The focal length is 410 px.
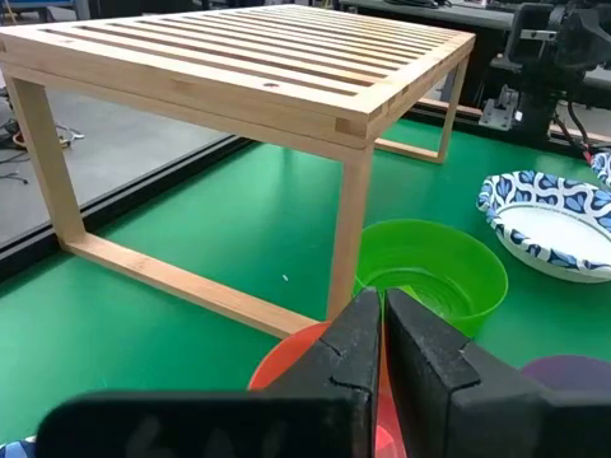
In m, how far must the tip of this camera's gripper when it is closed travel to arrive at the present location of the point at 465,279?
0.26

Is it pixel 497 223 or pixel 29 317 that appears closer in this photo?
pixel 29 317

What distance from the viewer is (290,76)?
231mm

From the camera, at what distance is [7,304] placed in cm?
32.6

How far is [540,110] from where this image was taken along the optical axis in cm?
63.1

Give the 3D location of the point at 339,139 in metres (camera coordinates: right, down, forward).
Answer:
(0.017, -0.043, 0.199)

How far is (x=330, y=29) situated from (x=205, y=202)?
0.710 feet

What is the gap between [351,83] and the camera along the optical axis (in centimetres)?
23.2

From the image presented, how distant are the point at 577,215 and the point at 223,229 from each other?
0.39 m

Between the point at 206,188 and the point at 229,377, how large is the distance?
25.6 centimetres

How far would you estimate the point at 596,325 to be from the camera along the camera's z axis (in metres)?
0.33

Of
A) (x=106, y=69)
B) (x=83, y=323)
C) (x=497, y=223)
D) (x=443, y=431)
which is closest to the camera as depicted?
(x=443, y=431)

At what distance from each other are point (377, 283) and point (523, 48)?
342 millimetres

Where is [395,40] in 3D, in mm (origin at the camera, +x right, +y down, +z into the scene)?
(81, -170, 365)

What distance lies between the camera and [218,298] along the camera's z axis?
32.4 cm

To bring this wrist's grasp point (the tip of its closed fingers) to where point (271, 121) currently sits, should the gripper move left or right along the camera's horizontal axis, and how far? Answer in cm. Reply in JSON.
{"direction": "left", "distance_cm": 3.7}

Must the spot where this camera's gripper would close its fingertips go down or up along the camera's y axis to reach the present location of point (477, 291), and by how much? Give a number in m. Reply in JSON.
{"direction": "down", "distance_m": 0.030}

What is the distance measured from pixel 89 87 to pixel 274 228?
8.22 inches

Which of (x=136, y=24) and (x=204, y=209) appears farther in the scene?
(x=204, y=209)

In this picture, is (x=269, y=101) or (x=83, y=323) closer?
(x=269, y=101)

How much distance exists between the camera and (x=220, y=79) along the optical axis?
214 millimetres

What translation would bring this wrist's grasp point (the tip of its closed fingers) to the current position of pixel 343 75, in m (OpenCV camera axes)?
(0.002, -0.111, 0.134)

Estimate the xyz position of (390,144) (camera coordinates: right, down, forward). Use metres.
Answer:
(0.127, -0.126, 0.607)

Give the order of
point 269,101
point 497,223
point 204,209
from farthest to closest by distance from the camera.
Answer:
1. point 204,209
2. point 497,223
3. point 269,101

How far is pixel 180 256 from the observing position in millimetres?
380

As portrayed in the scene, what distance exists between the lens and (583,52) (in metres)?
0.42

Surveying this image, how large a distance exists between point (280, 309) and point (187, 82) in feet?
0.57
